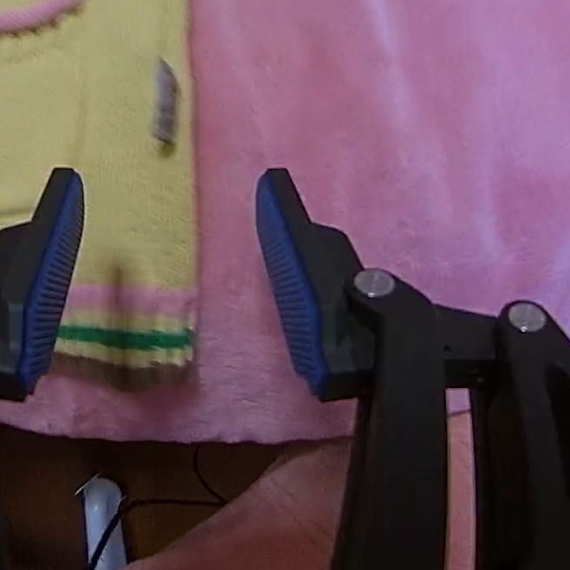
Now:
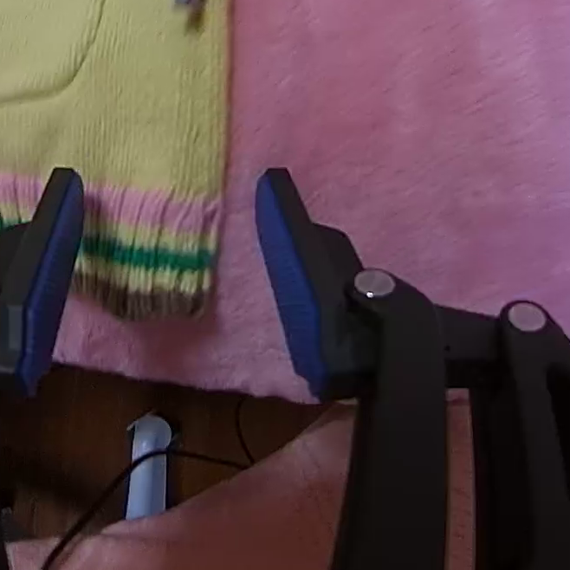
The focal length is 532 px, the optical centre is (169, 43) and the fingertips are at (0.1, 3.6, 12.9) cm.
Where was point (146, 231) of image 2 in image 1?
[136, 318]
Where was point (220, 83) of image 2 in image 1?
[191, 197]
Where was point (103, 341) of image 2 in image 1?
[91, 413]
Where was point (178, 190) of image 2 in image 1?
[162, 284]
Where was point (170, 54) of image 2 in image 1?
[145, 174]
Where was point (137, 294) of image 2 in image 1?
[134, 369]
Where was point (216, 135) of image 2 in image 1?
[191, 240]
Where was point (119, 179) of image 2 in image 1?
[109, 277]
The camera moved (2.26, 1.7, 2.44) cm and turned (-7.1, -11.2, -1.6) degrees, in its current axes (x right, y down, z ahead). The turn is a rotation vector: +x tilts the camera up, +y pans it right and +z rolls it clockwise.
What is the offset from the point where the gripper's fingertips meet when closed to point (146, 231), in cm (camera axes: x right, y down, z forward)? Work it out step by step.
In image 1: (136, 318)
Lens distortion: large, but it mostly cancels out here
Without the rotation = (136, 318) rotated by (7.1, 11.2, 1.6) degrees = (233, 241)
Shift in x = 233 - 146 = 87 px
Pixels from centre = 233 - 169 = 64 px
Depth = (focal length * move right - pixels from centre * move ahead) / shift = (532 * 2.26 - 64 * 2.44) / 87 = (1202.32 - 156.16) / 87 = 1046.16 / 87 = 12.0 cm
Right of the camera ~ -0.5 cm
Down from the camera ~ 4.4 cm
From the fingertips = (right, down, depth) - fingertips = (-0.5, 4.4, 12.0) - (0.1, 3.6, 12.9) = (-0.6, 0.8, -0.9) cm
Is that point where the fingertips would close? yes
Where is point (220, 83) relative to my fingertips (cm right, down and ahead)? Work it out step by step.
In image 1: (191, 197)
Lens distortion: small
Without the rotation = (191, 197) rotated by (7.1, 11.2, 1.6) degrees = (292, 133)
Shift in x = 292 - 220 = 72 px
Pixels from centre = 292 - 169 = 123 px
Depth = (focal length * move right - pixels from centre * move ahead) / shift = (532 * 2.26 - 123 * 2.44) / 72 = (1202.32 - 300.12) / 72 = 902.2 / 72 = 12.5 cm
Right of the camera = (x - centre x) * depth / focal length = (220 - 169) * 12.5 / 532 = 1.2 cm
Down from the camera = (y - centre y) * depth / focal length = (83 - 43) * 12.5 / 532 = 0.9 cm
From the fingertips = (right, down, depth) - fingertips = (1.2, 0.9, 12.5) - (0.1, 3.6, 12.9) = (1.1, -2.7, -0.4) cm
Is that point where the fingertips would close? no
